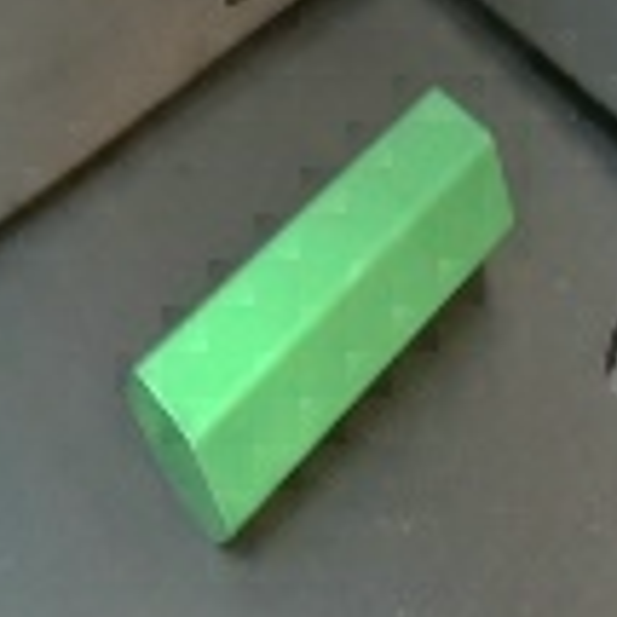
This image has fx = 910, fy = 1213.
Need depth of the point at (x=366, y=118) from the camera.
Looks like 0.293m.
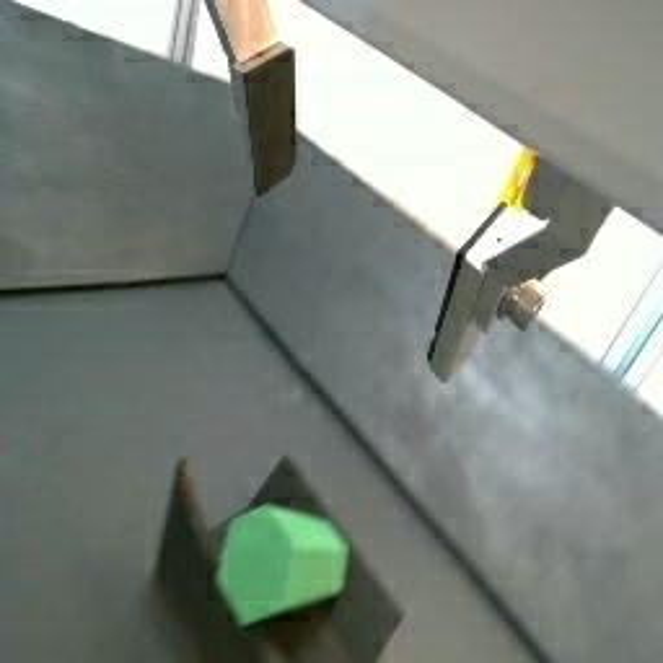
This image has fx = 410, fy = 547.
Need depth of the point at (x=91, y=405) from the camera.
Looks like 0.321m.
